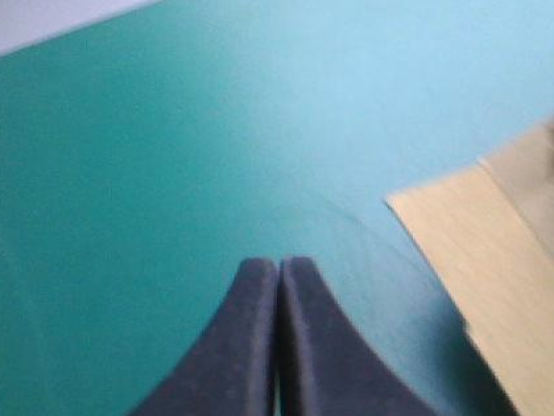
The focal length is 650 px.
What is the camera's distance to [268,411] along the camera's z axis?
9.1cm

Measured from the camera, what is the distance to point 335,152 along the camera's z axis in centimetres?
43.6

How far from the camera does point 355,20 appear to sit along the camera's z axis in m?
0.483

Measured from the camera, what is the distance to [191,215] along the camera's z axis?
437mm

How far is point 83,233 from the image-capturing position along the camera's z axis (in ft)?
1.473

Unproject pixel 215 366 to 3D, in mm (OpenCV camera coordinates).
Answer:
(-8, 19, 83)

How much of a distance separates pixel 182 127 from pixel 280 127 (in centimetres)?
7.3

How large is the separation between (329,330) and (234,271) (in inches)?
12.76

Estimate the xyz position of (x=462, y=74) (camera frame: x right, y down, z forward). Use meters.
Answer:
(0.128, -0.092, 0.443)

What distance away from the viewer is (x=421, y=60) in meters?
0.455

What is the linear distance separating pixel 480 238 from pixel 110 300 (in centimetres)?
23.4

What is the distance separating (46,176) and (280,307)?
414 mm

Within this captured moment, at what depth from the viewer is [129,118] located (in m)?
0.486

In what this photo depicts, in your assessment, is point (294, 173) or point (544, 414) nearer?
point (544, 414)

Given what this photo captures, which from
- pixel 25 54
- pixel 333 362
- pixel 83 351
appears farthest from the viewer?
pixel 25 54

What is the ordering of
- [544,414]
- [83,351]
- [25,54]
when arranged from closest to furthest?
1. [544,414]
2. [83,351]
3. [25,54]

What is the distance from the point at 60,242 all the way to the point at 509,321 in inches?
11.56

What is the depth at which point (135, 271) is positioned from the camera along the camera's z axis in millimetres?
428

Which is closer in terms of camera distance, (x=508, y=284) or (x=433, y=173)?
(x=508, y=284)

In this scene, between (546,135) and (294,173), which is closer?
(546,135)

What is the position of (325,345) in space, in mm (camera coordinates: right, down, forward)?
(6, 18, 88)

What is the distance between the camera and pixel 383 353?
0.374 metres

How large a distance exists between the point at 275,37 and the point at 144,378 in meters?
0.260
